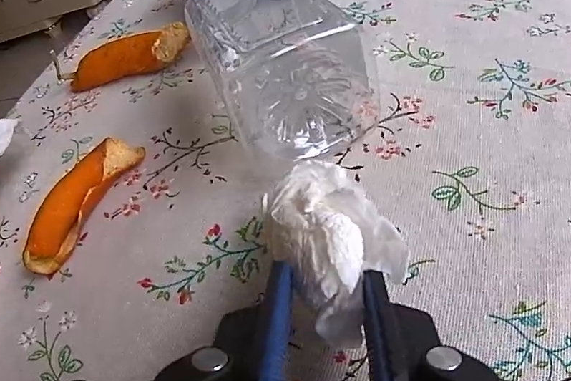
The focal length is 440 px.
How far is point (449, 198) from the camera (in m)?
0.154
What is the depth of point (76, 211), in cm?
16.9
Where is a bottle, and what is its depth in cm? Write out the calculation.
Pixel: (285, 58)
Endpoints: (216, 83), (355, 24)
Apparent size = sqrt((355 - 216)^2 + (83 - 24)^2) = 151 px
Real size: about 5.3 cm
Depth = focal length * real size / apparent size = 440 * 5.3 / 151 = 15.4 cm
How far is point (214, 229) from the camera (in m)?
0.165
